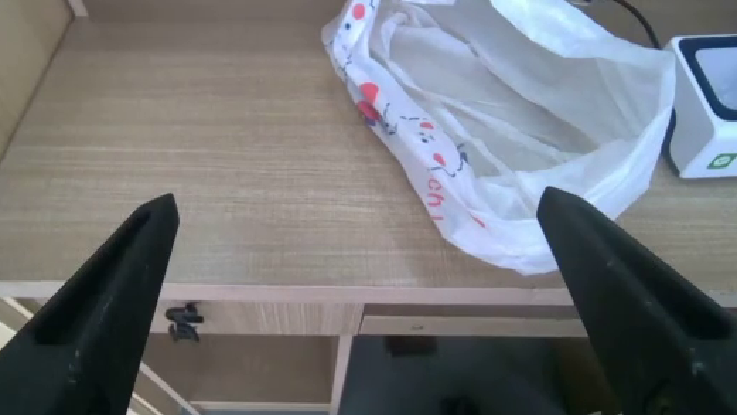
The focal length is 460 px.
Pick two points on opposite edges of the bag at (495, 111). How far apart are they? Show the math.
Actual size ~ 28.7 cm
Edge pixels: (335, 20), (641, 194)
Size in pixels = sqrt((641 - 335)**2 + (194 - 20)**2) = 352 px
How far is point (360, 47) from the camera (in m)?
0.418
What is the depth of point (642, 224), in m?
0.373
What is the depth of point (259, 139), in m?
0.412
